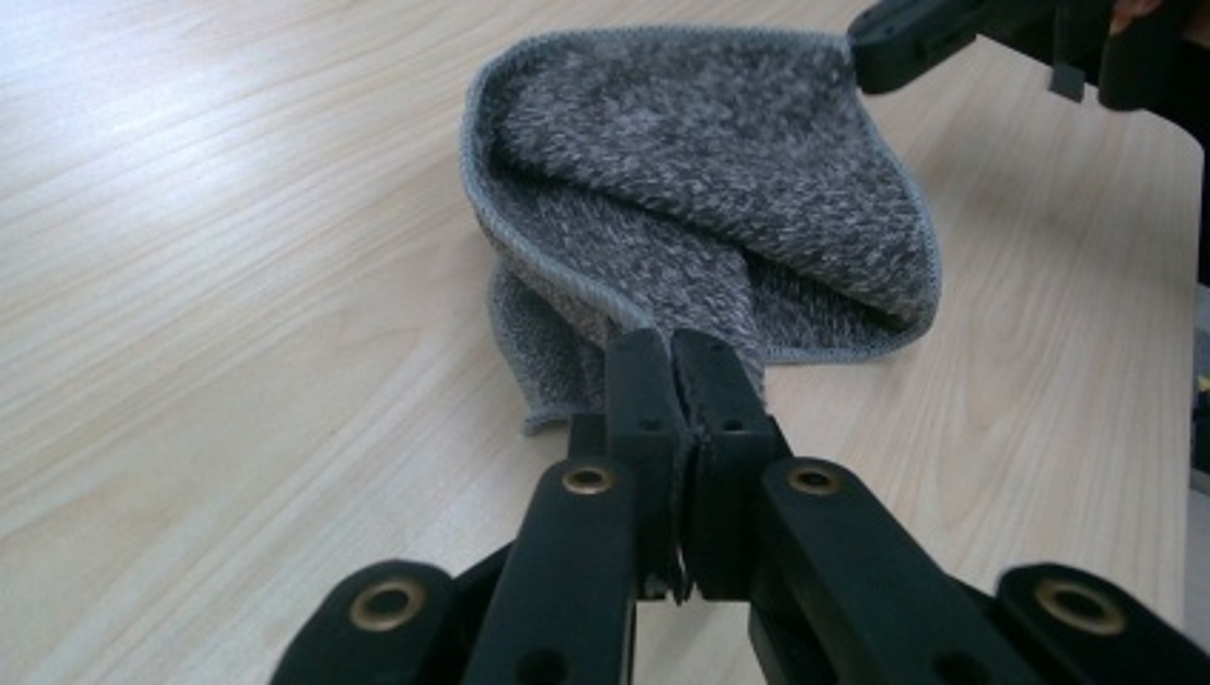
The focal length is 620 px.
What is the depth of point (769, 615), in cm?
7.6
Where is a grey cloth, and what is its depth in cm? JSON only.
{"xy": [714, 186], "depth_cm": 19.5}
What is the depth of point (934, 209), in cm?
29.0
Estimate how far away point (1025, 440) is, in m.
0.22
